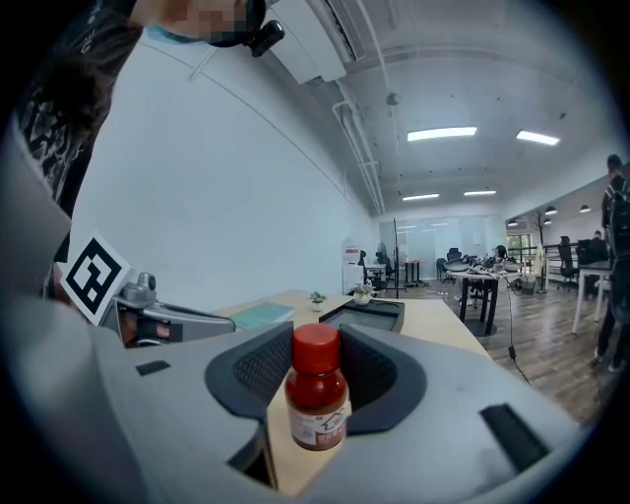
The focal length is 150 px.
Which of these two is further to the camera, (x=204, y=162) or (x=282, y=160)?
(x=282, y=160)

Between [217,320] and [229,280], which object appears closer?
[217,320]

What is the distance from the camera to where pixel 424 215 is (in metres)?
4.755

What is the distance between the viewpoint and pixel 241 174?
856 millimetres

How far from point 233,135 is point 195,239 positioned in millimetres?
748

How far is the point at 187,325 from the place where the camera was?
110 mm

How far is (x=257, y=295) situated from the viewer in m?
0.903

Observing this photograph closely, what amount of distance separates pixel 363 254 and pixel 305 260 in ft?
6.724

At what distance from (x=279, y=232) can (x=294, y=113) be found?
5.150 ft

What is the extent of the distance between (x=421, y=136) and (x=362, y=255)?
2484 mm

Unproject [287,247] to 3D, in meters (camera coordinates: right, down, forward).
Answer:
(-0.240, -0.017, 1.236)

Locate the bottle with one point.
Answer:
(317, 395)

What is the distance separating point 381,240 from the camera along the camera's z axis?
17.807 feet

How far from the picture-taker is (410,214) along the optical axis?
498.5 centimetres

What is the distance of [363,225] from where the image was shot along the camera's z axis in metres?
4.302

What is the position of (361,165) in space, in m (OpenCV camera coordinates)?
(0.909, -1.680, 2.683)

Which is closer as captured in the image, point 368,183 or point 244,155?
point 244,155

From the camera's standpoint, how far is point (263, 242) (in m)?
1.002
